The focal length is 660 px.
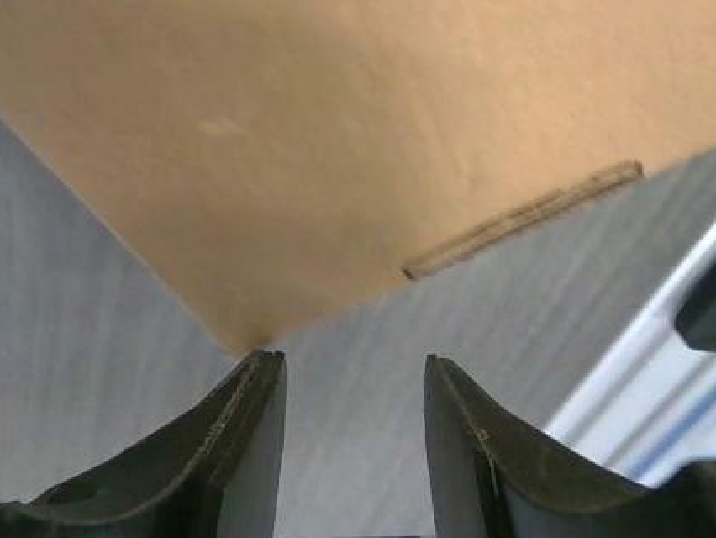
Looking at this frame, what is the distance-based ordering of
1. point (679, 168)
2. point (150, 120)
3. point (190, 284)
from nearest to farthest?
point (150, 120)
point (190, 284)
point (679, 168)

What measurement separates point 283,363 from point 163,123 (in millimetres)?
58

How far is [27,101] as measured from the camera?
9.5 cm

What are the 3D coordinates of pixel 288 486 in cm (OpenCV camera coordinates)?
(-2.5, 7.9, 23.6)

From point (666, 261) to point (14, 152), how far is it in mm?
173

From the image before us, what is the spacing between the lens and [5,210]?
14.2cm

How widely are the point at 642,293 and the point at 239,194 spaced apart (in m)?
0.142

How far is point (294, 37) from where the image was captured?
0.096 m

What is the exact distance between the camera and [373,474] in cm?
24.3

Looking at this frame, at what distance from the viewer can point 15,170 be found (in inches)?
5.36

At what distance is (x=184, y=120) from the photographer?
0.101 m

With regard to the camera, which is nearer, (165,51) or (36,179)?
(165,51)

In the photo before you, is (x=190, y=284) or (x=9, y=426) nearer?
(x=190, y=284)

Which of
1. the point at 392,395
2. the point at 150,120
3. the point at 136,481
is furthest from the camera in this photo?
the point at 392,395

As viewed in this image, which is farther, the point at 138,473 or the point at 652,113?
the point at 652,113

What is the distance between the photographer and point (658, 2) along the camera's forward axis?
0.335 feet

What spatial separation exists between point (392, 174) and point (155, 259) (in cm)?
4.4

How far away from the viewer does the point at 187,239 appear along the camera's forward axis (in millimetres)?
115

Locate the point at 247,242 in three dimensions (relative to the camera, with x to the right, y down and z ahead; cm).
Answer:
(-2.0, -0.5, 11.8)

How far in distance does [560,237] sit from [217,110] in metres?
0.110

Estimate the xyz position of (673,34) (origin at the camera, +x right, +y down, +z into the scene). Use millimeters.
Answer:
(51, -38, 106)

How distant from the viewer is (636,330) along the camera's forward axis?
0.214 metres

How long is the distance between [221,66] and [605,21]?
59 mm
